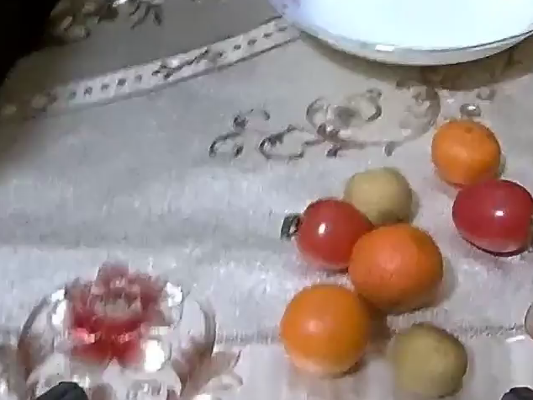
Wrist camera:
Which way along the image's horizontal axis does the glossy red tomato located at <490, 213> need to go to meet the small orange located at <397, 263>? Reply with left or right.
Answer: left
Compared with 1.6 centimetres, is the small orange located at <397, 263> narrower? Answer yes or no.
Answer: no
